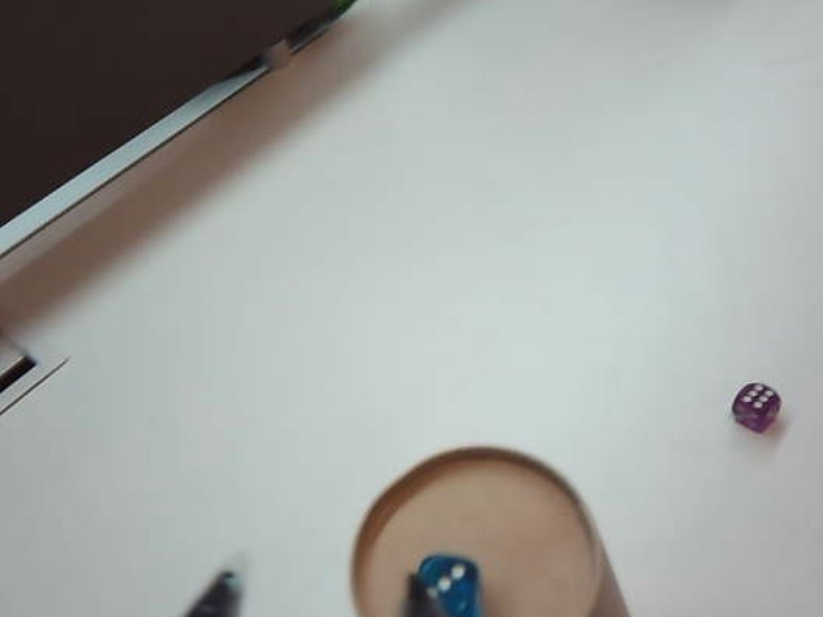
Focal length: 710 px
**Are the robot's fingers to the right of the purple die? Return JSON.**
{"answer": false}

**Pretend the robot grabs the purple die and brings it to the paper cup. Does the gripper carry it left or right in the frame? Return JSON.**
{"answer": "left"}

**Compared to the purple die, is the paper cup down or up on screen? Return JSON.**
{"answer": "down"}

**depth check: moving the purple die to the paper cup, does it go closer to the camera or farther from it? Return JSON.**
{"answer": "closer"}

